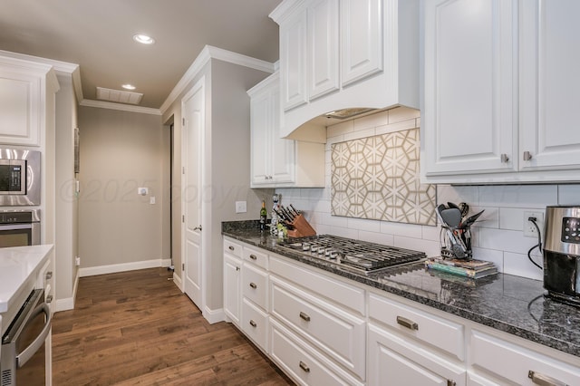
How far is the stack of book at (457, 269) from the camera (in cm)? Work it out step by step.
Endpoints: (425, 266), (498, 269)
Actual size: about 35.6 cm
Size in pixels = sqrt((498 - 425)^2 + (269 - 266)^2) = 73 px
Focal length: about 310 px
Distance = focal length * actual size / size in pixels = 310 * 35.6 / 73 = 151.2 cm
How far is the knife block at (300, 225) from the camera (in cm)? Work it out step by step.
Endpoints: (286, 233), (316, 233)
Actual size: about 25.7 cm
Size in pixels = 316 - 286 = 30 px
Distance = focal length * actual size / size in pixels = 310 * 25.7 / 30 = 265.6 cm
